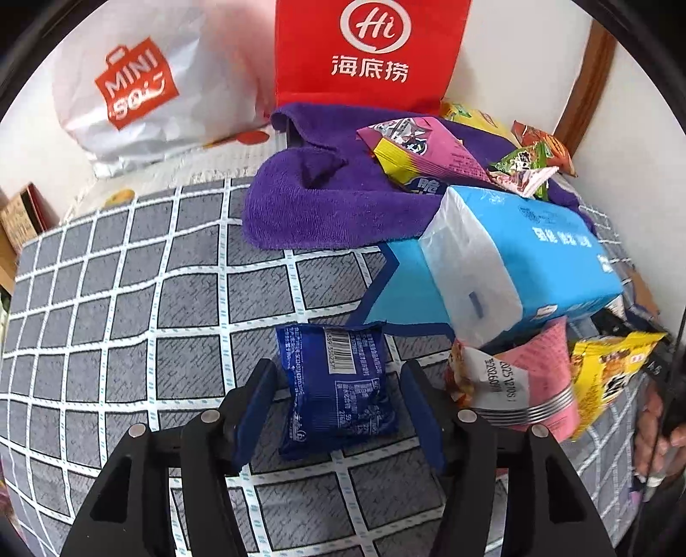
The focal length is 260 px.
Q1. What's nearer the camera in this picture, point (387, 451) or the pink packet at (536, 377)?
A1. pink packet at (536, 377)

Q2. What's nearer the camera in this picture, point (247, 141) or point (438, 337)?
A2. point (438, 337)

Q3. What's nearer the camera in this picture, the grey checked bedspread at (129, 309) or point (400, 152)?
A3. grey checked bedspread at (129, 309)

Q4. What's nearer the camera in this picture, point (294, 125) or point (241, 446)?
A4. point (241, 446)

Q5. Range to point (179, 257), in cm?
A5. 14.7

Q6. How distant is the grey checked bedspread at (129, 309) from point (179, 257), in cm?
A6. 4.8

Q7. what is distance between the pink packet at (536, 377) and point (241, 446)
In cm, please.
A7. 10.5

